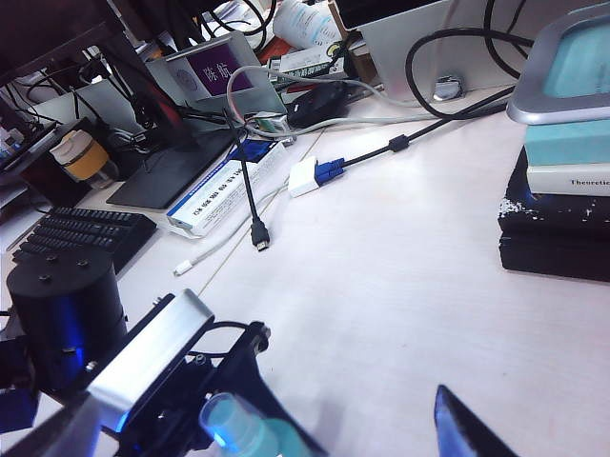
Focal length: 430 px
Q: Where along the depth axis is the spot at pixel (39, 428), counting from the camera?
1. 8.0 cm
2. 23.4 cm
3. 11.5 cm
4. 16.4 cm
A: 1. 8.0 cm
Q: Could you tell me how far apart the spot at pixel (556, 187) and the spot at pixel (183, 298) really are?
1. 15.8 cm
2. 25.7 cm
3. 9.7 cm
4. 5.9 cm
A: 2. 25.7 cm
Q: Is the spot at pixel (556, 187) located more distant from the camera compared to the spot at pixel (183, 298)?
1. Yes
2. No
A: 1. Yes
Q: How distant is the spot at pixel (476, 88) from the spot at pixel (537, 16)?
1. 3.6 cm
2. 6.6 cm
3. 11.9 cm
A: 3. 11.9 cm
Q: Which is the closer of the two, the spot at pixel (555, 437) or the spot at pixel (537, 16)?
1. the spot at pixel (537, 16)
2. the spot at pixel (555, 437)
A: 2. the spot at pixel (555, 437)
